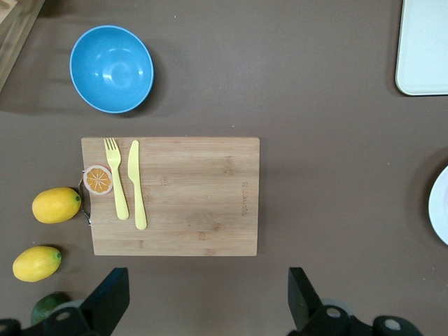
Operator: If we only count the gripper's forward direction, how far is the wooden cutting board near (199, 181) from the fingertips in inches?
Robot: 13.8
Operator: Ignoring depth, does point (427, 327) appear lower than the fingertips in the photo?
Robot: yes
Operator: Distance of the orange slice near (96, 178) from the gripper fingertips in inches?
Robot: 16.4
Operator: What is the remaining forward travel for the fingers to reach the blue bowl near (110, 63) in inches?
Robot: 12.7
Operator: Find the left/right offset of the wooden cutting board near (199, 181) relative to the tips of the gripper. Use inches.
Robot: left by 1.6
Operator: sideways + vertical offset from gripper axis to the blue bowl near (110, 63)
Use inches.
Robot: left by 7.5, up by 8.7
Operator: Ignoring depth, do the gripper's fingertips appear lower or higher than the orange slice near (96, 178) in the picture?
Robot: lower
